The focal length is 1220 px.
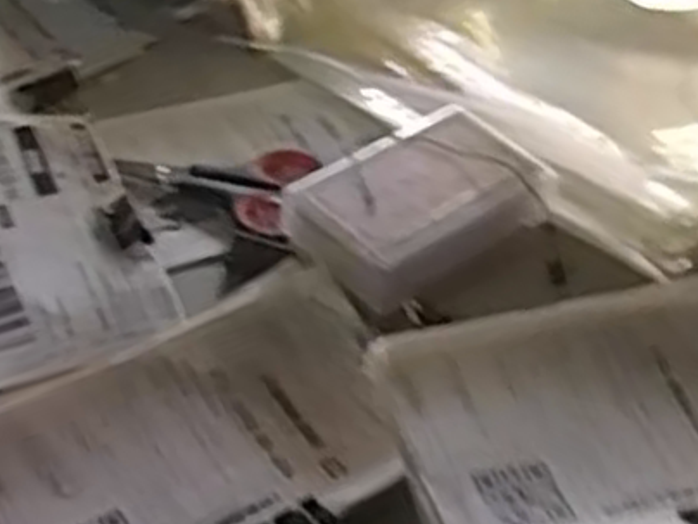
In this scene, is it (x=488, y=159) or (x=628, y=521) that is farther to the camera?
(x=488, y=159)

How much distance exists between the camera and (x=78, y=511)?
404mm

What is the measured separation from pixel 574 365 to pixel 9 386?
0.20 meters

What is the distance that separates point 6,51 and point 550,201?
27.2 cm

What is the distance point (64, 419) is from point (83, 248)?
0.10 meters

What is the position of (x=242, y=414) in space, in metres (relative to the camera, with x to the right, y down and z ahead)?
(-0.038, 0.055, 0.437)

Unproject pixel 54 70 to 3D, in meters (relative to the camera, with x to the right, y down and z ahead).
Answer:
(-0.138, -0.090, 0.575)

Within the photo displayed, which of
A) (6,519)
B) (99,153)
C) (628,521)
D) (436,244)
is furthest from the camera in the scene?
(99,153)

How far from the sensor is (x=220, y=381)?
1.459 feet

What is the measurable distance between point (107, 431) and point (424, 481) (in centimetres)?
12.3

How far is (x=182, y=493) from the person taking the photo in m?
0.41

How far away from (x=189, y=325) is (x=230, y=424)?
0.05m

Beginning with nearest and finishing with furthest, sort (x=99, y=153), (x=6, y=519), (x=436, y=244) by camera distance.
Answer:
(x=6, y=519)
(x=436, y=244)
(x=99, y=153)

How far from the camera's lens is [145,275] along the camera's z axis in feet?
1.60

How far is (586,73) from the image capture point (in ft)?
2.01

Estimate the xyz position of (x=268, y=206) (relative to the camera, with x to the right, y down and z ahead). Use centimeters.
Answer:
(-3.4, -2.3, 51.6)

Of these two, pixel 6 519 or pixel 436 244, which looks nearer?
pixel 6 519

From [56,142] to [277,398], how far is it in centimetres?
17.7

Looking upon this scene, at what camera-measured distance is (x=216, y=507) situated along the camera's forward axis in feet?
1.34

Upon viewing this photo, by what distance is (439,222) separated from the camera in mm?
479

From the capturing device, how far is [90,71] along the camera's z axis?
23.32 inches

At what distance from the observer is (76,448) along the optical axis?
1.376 ft

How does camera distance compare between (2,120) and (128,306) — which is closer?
(128,306)
